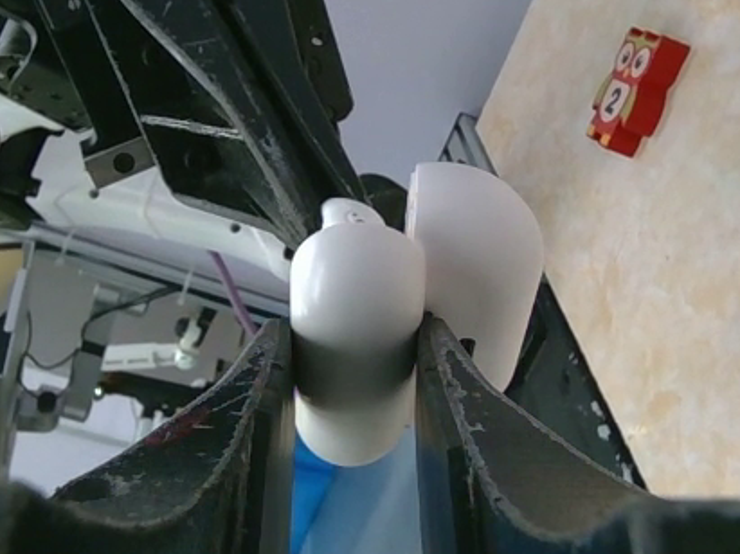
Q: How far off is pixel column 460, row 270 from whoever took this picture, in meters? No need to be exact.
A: I'd say 0.14 meters.
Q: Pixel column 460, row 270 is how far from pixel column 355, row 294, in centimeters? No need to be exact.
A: 2 centimeters or so.
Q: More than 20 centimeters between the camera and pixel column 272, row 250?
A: Yes
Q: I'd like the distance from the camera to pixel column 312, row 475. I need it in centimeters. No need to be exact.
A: That's 87 centimeters.
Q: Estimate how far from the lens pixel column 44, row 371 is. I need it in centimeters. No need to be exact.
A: Somewhere near 95 centimeters.
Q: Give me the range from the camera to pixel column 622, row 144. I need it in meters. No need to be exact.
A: I'd estimate 0.45 meters.
